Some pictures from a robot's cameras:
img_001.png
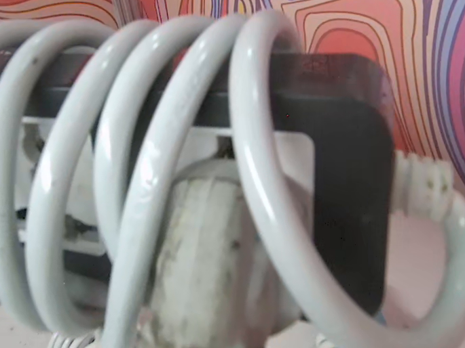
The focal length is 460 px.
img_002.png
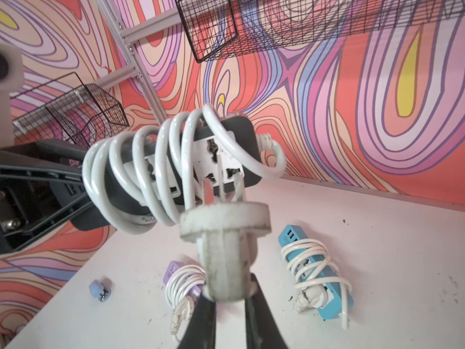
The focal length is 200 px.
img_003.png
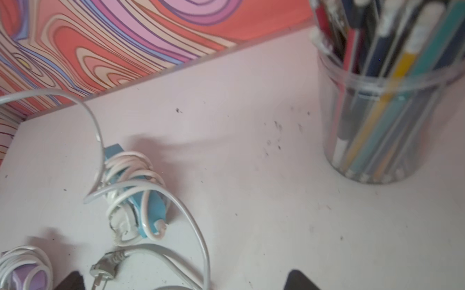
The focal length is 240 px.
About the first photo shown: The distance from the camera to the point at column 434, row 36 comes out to 0.52 m.
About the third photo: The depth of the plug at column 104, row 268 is 0.29 m.
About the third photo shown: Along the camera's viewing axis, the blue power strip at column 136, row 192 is 0.27 m out.
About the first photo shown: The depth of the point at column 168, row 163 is 0.08 m.
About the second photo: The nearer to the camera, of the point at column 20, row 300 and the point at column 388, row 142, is the point at column 388, row 142.
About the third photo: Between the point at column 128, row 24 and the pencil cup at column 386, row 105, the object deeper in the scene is the point at column 128, row 24.
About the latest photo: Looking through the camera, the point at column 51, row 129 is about 0.55 m away.
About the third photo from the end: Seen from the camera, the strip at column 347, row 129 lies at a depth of 0.09 m.
